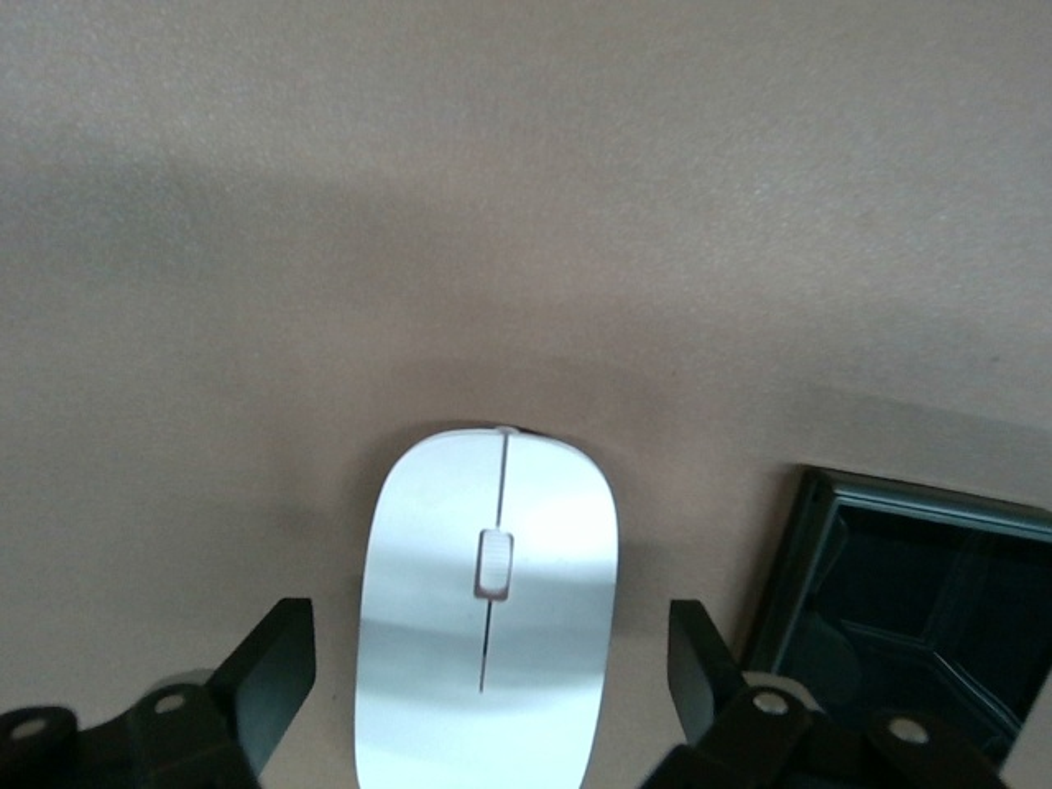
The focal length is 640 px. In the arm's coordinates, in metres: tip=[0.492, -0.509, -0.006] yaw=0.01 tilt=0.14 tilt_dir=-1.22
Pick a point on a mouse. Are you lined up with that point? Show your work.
Mouse: pixel (490, 576)
Spot straight below the gripper: (491, 642)
Offset right in the image ≈ 0.001 m
Offset up in the image ≈ 0.027 m
Image right, in the arm's axes = (cos(yaw), sin(yaw)) = (cos(0.01), sin(0.01)) = (1.000, 0.010)
Image up, in the arm's axes = (-sin(yaw), cos(yaw)) = (-0.010, 1.000)
Move = offset right × image right + offset up × image up = 0.001 × (1.000, 0.010) + 0.027 × (-0.010, 1.000) = (0.001, 0.027) m
Target = tip + move = (0.492, -0.509) + (0.001, 0.027) = (0.493, -0.482) m
Length of the move = √(0.001² + 0.027²) = 0.027 m
Lined up (within 0.02 m)? 0.027 ≥ 0.02, so no
